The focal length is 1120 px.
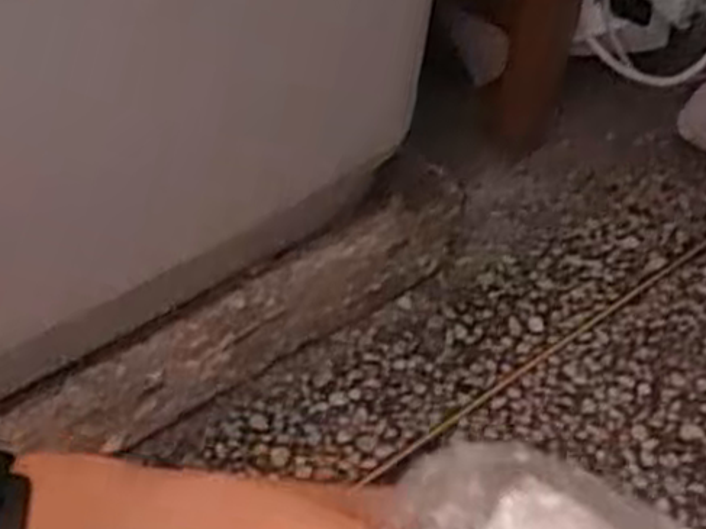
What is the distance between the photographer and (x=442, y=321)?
2.894ft

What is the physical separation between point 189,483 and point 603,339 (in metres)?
0.617

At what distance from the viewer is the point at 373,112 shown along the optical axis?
743 millimetres

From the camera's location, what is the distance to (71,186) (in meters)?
0.635

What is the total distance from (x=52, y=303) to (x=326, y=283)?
0.219 metres

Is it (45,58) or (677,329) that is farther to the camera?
(677,329)

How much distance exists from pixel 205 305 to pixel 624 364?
332mm

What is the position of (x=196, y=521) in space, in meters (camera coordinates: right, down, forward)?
(-0.042, 0.069, 0.307)

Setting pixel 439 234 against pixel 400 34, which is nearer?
pixel 400 34

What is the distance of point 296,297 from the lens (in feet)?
2.638

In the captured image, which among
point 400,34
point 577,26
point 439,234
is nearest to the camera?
point 400,34

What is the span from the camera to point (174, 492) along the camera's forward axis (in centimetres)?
31.5

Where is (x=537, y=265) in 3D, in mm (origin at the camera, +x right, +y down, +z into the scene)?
(155, 1, 940)

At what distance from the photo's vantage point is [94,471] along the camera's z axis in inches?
12.69

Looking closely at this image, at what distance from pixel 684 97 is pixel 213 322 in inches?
22.00

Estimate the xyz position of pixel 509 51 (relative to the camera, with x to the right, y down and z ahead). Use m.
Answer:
(0.148, -0.202, 1.051)

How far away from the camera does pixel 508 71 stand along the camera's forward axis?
1.073m

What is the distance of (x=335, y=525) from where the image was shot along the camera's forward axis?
30.0 cm

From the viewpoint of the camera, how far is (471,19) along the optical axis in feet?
3.304

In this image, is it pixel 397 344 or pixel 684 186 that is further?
pixel 684 186

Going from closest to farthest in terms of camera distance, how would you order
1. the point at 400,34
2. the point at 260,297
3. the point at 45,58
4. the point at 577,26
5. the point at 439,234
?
the point at 45,58, the point at 400,34, the point at 260,297, the point at 439,234, the point at 577,26

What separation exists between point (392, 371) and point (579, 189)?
0.289 m

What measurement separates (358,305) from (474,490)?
0.554m
